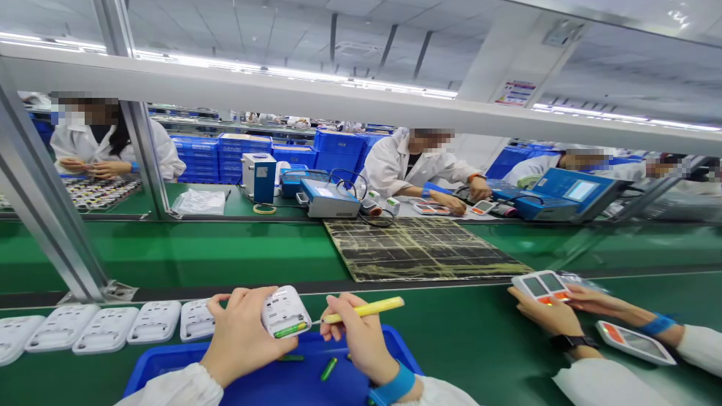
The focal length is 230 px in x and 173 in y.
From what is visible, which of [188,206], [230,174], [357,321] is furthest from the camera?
[230,174]

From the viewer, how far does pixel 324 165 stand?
287.1cm

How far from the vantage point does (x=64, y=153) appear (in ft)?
2.316

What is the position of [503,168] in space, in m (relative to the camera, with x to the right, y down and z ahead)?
(2.253, -0.770, 4.658)

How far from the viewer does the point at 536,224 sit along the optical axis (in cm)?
144.2

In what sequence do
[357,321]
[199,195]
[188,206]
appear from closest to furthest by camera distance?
[357,321]
[188,206]
[199,195]

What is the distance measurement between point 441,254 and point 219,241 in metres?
0.707

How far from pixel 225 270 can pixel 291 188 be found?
0.489m

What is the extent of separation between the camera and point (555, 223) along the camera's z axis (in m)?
1.480

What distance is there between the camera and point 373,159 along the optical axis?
3.969ft

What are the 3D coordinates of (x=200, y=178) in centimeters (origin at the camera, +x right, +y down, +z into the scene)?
(-205.7, -41.8, 255.6)

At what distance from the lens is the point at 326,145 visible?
2.735 metres

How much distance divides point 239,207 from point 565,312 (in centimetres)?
92.1

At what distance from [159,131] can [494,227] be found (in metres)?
1.818

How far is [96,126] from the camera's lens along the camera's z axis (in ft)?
2.144

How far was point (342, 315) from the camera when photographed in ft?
0.963

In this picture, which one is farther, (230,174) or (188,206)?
(230,174)

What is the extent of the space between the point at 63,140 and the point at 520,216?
6.970ft

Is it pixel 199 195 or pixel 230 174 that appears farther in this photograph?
pixel 230 174

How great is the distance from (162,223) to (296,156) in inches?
84.89

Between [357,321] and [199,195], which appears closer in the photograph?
[357,321]

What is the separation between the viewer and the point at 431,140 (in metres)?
1.170

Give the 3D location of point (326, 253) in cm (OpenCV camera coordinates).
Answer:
(-10.6, 20.0, 69.3)
